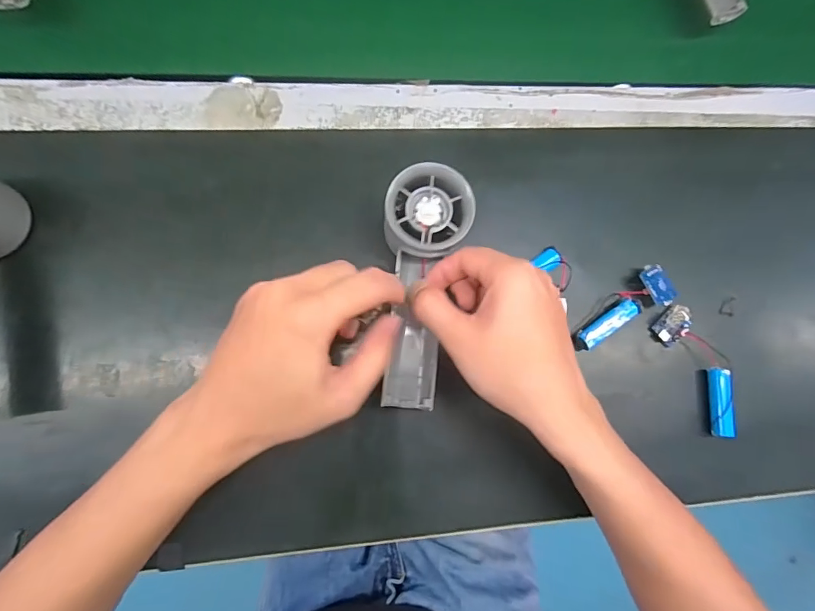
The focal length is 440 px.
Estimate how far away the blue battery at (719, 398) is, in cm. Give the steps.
Edges: (718, 367), (723, 438)
Actual span: about 5.5 cm
Apparent span = sqrt((723 - 718)^2 + (438 - 367)^2) = 71 px
Depth = focal length * actual span / apparent span = 440 * 5.5 / 71 = 34.1 cm
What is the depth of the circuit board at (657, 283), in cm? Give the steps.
Edges: (645, 266), (670, 305)
Actual span: about 3.6 cm
Apparent span = sqrt((670 - 645)^2 + (305 - 266)^2) = 46 px
Depth = focal length * actual span / apparent span = 440 * 3.6 / 46 = 34.4 cm
